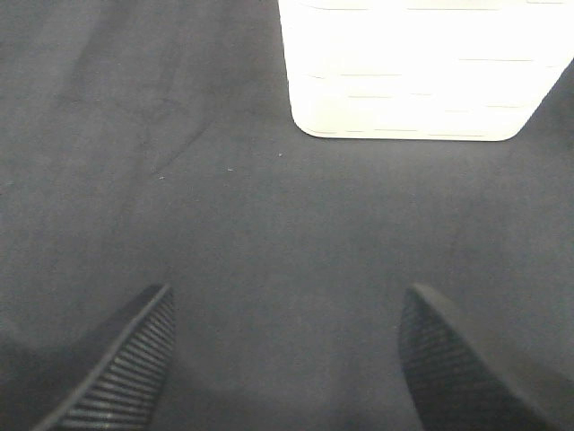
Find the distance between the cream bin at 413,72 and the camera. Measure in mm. Approximately 345 mm
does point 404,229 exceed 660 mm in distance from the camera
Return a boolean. False
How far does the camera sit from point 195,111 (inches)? Approximately 17.7 in
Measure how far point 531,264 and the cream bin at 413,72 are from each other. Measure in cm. Approximately 17.4 cm
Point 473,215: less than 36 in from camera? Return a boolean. True
